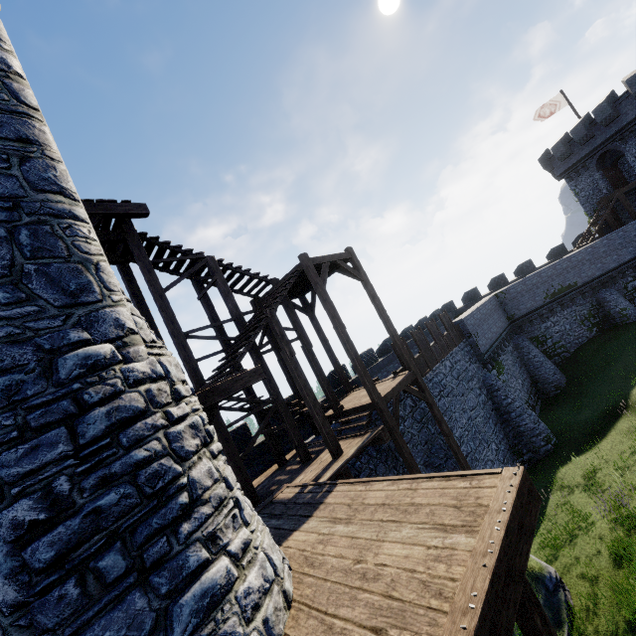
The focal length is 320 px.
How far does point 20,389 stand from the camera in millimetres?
3834

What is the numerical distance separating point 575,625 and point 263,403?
34.1 feet

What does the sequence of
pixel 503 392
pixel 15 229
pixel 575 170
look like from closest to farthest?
pixel 15 229
pixel 503 392
pixel 575 170

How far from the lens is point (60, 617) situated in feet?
10.6

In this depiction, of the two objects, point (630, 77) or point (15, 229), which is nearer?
point (15, 229)

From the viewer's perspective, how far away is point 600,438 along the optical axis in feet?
55.3

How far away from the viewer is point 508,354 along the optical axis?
24109mm

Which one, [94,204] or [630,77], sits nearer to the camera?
[94,204]

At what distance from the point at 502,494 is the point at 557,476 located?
15646mm

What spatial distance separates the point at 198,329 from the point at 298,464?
5796 mm

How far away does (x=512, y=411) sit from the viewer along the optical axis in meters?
18.8

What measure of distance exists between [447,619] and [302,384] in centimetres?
713

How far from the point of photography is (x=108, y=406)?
162 inches

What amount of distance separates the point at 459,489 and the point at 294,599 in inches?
118

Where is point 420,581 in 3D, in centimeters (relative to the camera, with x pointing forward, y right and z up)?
(382, 124, -317)

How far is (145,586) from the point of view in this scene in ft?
12.2

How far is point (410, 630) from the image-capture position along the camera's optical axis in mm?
3301

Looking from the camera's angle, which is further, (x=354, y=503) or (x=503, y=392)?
(x=503, y=392)

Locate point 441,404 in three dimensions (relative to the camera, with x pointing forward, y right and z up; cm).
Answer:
(1580, 615, -432)

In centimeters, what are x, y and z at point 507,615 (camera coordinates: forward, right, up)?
(333, 198, -312)

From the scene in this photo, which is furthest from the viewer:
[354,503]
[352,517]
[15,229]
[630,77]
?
[630,77]

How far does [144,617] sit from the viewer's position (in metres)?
3.54

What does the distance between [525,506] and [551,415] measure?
72.5ft
